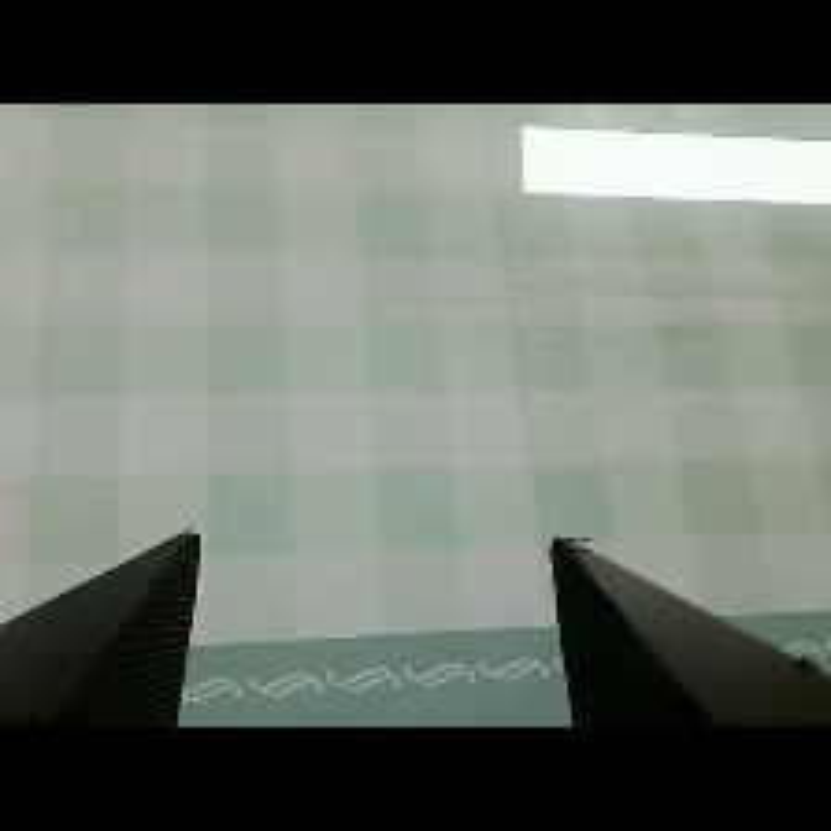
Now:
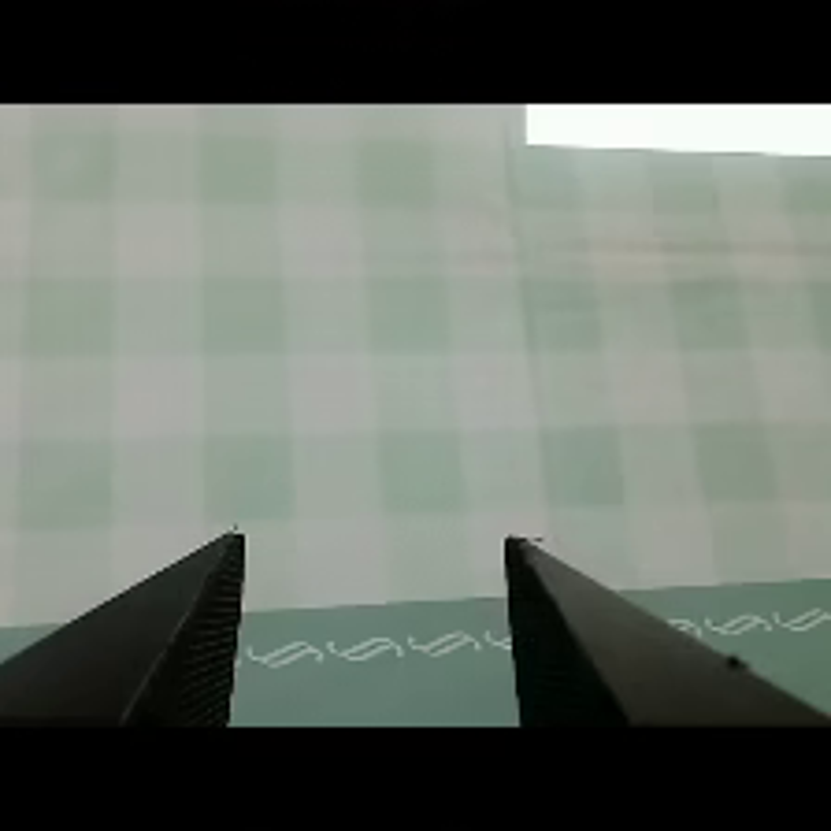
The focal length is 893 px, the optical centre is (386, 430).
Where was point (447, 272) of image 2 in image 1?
[440, 316]
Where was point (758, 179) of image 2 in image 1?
[739, 227]
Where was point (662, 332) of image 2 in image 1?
[648, 372]
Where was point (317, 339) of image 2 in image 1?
[316, 380]
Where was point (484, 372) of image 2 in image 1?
[477, 411]
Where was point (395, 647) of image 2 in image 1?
[391, 677]
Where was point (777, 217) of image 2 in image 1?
[757, 262]
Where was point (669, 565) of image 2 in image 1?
hidden
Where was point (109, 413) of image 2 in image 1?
[116, 451]
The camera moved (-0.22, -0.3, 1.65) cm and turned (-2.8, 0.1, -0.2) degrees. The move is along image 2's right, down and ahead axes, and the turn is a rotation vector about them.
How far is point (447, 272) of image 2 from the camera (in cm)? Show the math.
In image 1: (440, 316)
Lens distortion: small
Corrected for the turn = (440, 316) rotated by (2.8, -0.1, 0.2) degrees = (439, 272)
Parallax in x = 439 - 447 = -8 px, too small to triangulate
Estimated depth: about 44.6 cm
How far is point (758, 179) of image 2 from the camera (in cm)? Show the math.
In image 1: (739, 227)
Lens distortion: small
Corrected for the turn = (739, 227) rotated by (2.8, -0.1, 0.2) degrees = (742, 182)
Parallax in x = 742 - 758 = -16 px
Pixels from centre = 742 - 386 = 356 px
Depth = (focal length * move right - pixels from centre * move ahead) / parallax = (893 * (-0.22) - 356 * 1.65) / (-16) = (-196.46 - 587.4) / (-16) = -783.86 / (-16) = 49.0 cm
